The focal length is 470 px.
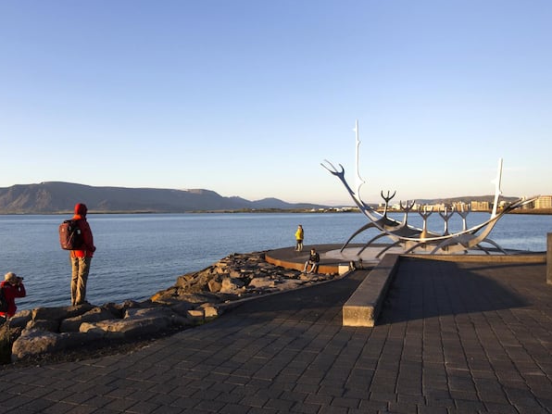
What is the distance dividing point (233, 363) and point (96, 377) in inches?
50.0

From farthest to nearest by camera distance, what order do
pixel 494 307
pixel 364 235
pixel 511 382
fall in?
pixel 364 235 → pixel 494 307 → pixel 511 382

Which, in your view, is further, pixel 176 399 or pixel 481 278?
pixel 481 278

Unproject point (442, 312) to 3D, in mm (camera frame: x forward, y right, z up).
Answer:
(6840, 2375, -1523)

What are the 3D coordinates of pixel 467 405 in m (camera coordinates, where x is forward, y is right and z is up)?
(3.55, 1.42, -1.48)

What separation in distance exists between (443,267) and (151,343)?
9.25 m

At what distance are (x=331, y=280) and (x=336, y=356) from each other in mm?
5278

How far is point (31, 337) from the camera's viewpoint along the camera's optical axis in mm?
5032

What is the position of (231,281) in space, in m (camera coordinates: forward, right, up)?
(15.91, -1.56, -2.56)

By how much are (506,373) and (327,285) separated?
503 centimetres

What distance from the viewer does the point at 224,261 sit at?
22843mm

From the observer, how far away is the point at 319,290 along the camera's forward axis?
8.60 m

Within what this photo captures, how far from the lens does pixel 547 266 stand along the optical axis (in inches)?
369

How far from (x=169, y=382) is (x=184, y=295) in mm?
5015

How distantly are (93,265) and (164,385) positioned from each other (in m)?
29.7

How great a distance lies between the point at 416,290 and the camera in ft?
28.9

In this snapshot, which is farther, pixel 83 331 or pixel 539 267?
pixel 539 267

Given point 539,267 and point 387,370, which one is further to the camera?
point 539,267

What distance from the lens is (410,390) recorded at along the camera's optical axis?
3823 millimetres

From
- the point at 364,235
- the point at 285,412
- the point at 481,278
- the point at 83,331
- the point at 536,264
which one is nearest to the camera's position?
the point at 285,412

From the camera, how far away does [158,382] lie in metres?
3.94

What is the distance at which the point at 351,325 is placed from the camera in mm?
5987

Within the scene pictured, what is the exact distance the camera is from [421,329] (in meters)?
5.85
